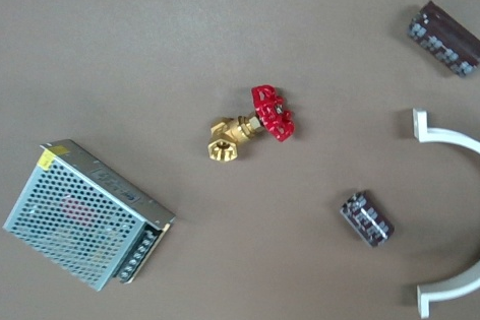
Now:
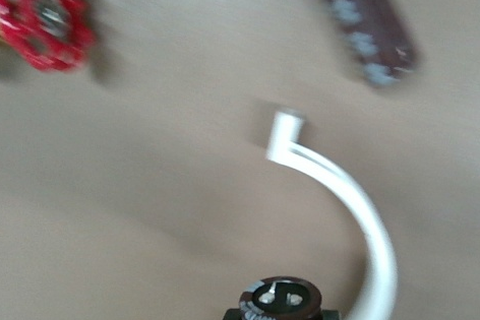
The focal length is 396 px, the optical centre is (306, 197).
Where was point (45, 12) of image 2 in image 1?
[276, 110]
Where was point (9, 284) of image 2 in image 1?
[275, 283]
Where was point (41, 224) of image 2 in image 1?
[285, 237]
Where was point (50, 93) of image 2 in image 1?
[273, 156]
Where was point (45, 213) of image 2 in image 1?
[286, 229]
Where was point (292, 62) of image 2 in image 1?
[407, 81]
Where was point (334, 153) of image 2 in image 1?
[451, 125]
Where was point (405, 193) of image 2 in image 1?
out of view
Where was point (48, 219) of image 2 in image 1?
[288, 232]
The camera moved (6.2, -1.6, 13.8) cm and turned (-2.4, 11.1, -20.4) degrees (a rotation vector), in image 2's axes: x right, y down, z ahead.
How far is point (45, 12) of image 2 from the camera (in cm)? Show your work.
Match in image 1: (276, 110)
Lens distortion: small
With the camera's turn undone = (276, 110) rotated by (2.4, -11.1, 20.4) degrees = (235, 71)
Shift in x = 235 - 45 = 190 px
Pixels from centre = 235 - 306 = -71 px
Depth = (focal length * move right - pixels from centre * move ahead) / shift = (396 * 6.2 - (-71) * 13.8) / 190 = (2455.2 - (-979.8)) / 190 = 3435 / 190 = 18.1 cm
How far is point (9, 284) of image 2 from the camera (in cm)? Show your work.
Match in image 1: (275, 283)
Lens distortion: small
With the camera's turn undone = (275, 283) rotated by (2.4, -11.1, 20.4) degrees = (171, 239)
Shift in x = 171 - 9 = 162 px
Pixels from centre = 171 - 306 = -135 px
Depth = (focal length * move right - pixels from centre * move ahead) / shift = (396 * 6.2 - (-135) * 13.8) / 162 = (2455.2 - (-1863)) / 162 = 4318.2 / 162 = 26.7 cm
